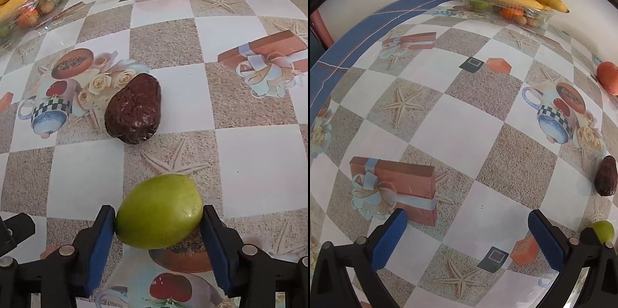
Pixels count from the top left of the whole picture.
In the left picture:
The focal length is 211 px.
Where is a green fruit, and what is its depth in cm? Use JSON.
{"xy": [159, 211], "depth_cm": 9.9}
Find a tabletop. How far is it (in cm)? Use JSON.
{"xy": [256, 160], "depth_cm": 12.6}
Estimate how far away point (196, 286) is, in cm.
10.9
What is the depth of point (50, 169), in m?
0.158
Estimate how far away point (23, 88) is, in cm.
20.2
